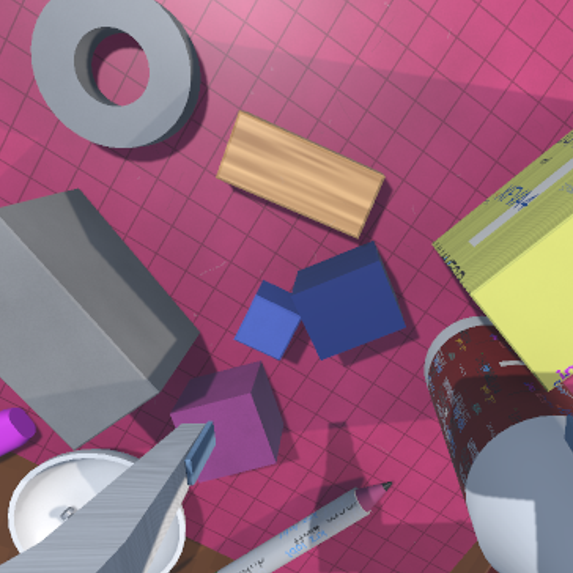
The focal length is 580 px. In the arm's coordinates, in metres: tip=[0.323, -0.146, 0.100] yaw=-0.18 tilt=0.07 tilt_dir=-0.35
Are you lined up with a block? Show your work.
Block: pixel (347, 301)
Going straight down, the gripper lands at: (369, 307)
Gap right in the image ≈ -0.011 m
Gap up in the image ≈ 0.003 m
Image right, in the arm's axes = (cos(yaw), sin(yaw)) = (cos(-0.18), sin(-0.18)) = (0.984, -0.179)
Image up, in the arm's axes = (-sin(yaw), cos(yaw)) = (0.179, 0.984)
Move = gap right · image right + gap up · image up = -0.011 · (0.984, -0.179) + 0.003 · (0.179, 0.984) = (-0.010, 0.005) m
New position = tip + move = (0.323, -0.146) + (-0.010, 0.005) = (0.313, -0.141) m
Distance to move = √((-0.010)² + 0.005²) = 0.011 m
Lined up (within 0.02 m)? 0.011 < 0.02, so yes
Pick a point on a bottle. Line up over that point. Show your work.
Bottle: pixel (548, 512)
Going straight down, the gripper lands at: (369, 307)
Gap right in the image ≈ 0.049 m
Gap up in the image ≈ -0.035 m
Image right, in the arm's axes = (cos(yaw), sin(yaw)) = (cos(-0.18), sin(-0.18)) = (0.984, -0.179)
Image up, in the arm's axes = (-sin(yaw), cos(yaw)) = (0.179, 0.984)
Move = gap right · image right + gap up · image up = 0.049 · (0.984, -0.179) + (-0.035) · (0.179, 0.984) = (0.042, -0.043) m
New position = tip + move = (0.323, -0.146) + (0.042, -0.043) = (0.365, -0.189) m
Distance to move = √(0.042² + (-0.043)²) = 0.060 m
Lined up to begin with (within 0.02 m)? 0.060 ≥ 0.02, so no
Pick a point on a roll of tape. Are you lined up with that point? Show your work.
Roll of tape: pixel (74, 51)
Going straight down, the gripper lands at: (369, 307)
Gap right in the image ≈ -0.123 m
Gap up in the image ≈ 0.112 m
Image right, in the arm's axes = (cos(yaw), sin(yaw)) = (cos(-0.18), sin(-0.18)) = (0.984, -0.179)
Image up, in the arm's axes = (-sin(yaw), cos(yaw)) = (0.179, 0.984)
Move = gap right · image right + gap up · image up = -0.123 · (0.984, -0.179) + 0.112 · (0.179, 0.984) = (-0.101, 0.132) m
New position = tip + move = (0.323, -0.146) + (-0.101, 0.132) = (0.222, -0.014) m
Distance to move = √((-0.101)² + 0.132²) = 0.166 m
Lined up (within 0.02 m)? 0.166 ≥ 0.02, so no
